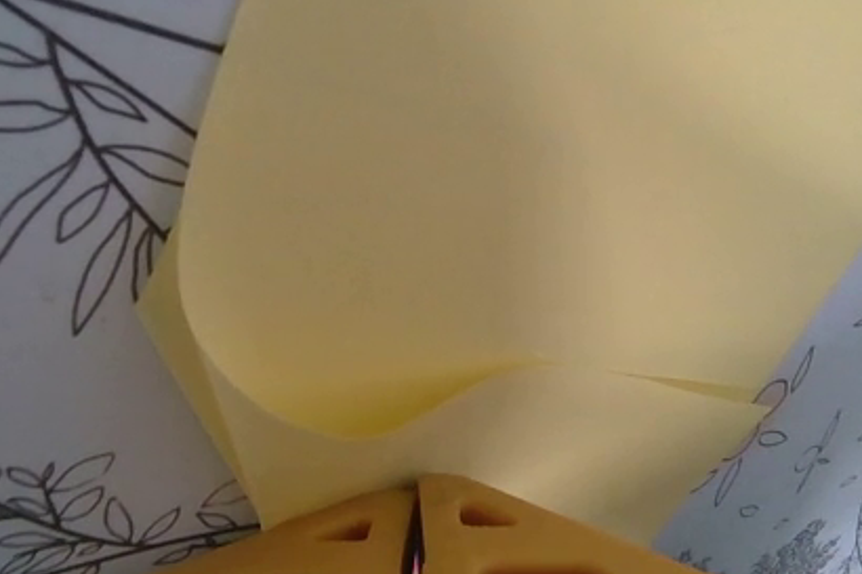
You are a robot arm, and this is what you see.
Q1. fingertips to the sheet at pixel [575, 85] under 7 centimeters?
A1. Yep.

